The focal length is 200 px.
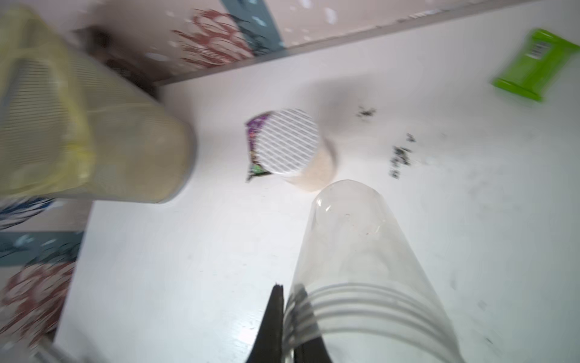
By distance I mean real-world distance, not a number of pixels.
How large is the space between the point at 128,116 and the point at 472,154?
533 millimetres

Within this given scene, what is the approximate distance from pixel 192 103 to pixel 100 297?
520mm

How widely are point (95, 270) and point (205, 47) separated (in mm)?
624

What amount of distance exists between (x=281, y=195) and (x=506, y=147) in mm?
323

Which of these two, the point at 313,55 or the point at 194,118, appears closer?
the point at 313,55

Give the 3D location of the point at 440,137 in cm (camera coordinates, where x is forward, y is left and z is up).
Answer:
(29.5, -22.1, 5.6)

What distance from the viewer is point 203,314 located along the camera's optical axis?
38.9cm

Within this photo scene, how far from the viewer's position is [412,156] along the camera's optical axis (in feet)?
0.999

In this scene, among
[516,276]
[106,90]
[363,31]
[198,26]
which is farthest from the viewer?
[198,26]

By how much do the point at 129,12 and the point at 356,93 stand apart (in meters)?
0.522

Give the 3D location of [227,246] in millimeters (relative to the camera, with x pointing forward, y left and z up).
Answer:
(399, 121, -124)

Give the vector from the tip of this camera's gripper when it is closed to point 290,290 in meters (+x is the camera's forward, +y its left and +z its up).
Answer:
(0.225, -0.003, -0.113)

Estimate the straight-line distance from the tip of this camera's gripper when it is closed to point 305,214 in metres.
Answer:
0.257

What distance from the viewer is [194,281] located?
1.355 feet

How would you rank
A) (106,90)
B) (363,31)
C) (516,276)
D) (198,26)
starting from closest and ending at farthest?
(516,276), (106,90), (363,31), (198,26)

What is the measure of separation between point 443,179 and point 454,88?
0.131 m

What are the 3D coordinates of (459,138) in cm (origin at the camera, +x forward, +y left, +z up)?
(28.6, -24.0, 5.3)

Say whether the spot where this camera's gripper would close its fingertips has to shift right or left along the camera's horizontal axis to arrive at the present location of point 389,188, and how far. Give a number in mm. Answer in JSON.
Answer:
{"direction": "right", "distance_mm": 153}

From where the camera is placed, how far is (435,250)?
27.0 centimetres

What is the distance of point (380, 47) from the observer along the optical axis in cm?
36.1

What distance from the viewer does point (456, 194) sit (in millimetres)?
273

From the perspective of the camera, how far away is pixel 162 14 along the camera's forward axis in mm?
442

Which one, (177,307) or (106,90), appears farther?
(177,307)

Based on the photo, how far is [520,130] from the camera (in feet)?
0.858

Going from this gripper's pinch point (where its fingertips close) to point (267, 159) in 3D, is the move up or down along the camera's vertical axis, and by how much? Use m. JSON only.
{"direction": "up", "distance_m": 0.073}

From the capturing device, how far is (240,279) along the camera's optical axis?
1.228 ft

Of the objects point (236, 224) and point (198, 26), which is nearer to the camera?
point (236, 224)
